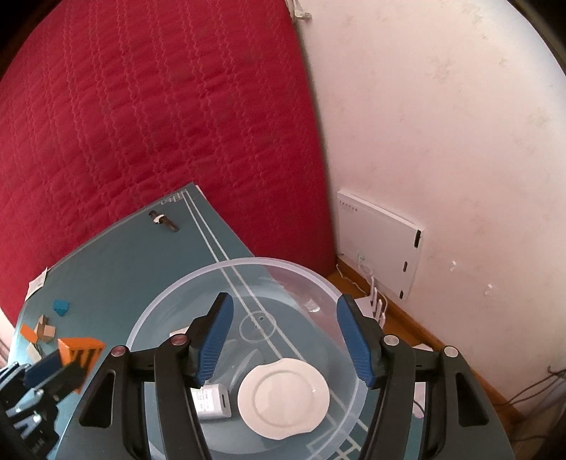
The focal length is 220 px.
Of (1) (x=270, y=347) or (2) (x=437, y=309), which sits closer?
(1) (x=270, y=347)

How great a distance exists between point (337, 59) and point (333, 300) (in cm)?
73.2

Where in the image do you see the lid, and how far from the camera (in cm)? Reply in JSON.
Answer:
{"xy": [283, 402], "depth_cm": 12.4}

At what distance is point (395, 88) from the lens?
1.375 ft

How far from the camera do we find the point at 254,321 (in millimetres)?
209

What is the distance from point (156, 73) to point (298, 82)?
481mm

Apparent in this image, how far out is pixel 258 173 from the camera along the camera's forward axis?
2.364 ft

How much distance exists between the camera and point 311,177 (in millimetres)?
836

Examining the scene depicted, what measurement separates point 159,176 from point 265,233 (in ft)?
1.444

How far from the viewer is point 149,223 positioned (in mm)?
459

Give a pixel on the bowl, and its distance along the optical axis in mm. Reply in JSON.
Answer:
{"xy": [170, 308], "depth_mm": 212}

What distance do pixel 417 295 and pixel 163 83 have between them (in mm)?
1103

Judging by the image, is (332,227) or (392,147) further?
(332,227)

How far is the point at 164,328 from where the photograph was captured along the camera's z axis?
200 mm

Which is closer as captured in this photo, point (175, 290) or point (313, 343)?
point (313, 343)

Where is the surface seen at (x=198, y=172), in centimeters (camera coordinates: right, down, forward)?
(-26.1, -20.6, 62.2)

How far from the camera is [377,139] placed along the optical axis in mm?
576

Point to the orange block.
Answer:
(81, 350)

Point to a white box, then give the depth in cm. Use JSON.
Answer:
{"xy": [379, 244], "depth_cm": 76.5}

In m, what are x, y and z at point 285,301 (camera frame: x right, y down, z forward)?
(0.003, 0.065, 0.220)

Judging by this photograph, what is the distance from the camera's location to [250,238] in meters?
0.807
